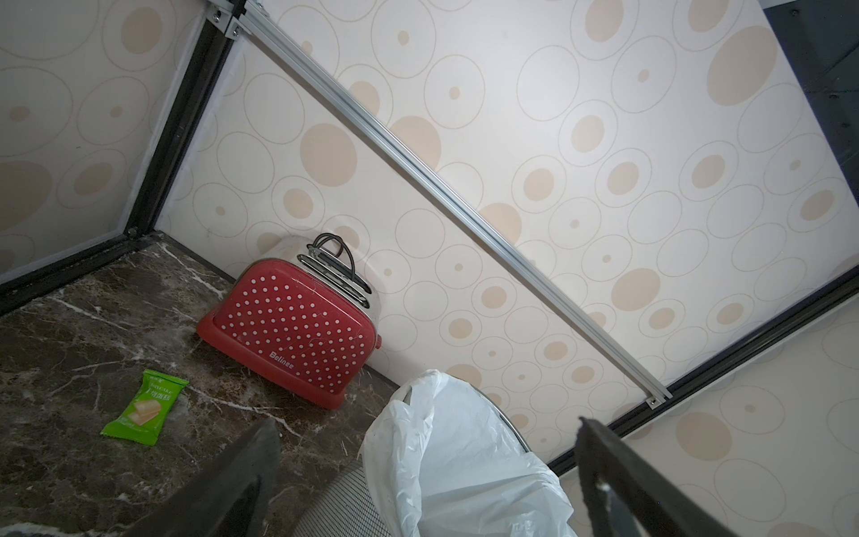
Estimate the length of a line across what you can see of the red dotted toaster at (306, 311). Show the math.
True span ≈ 24.1 cm
Edges: (245, 270), (369, 354)
Span in pixels = √((369 - 245)² + (354 - 270)²) = 150 px
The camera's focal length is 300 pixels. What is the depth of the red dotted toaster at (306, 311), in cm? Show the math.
Depth = focal length · true span / span in pixels = 300 · 24.1 / 150 = 48.2 cm
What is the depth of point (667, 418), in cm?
78.4
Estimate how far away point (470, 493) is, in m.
0.425
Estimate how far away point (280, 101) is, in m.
0.521
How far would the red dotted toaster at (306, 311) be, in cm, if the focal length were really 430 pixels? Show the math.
Depth = focal length · true span / span in pixels = 430 · 24.1 / 150 = 69.1 cm
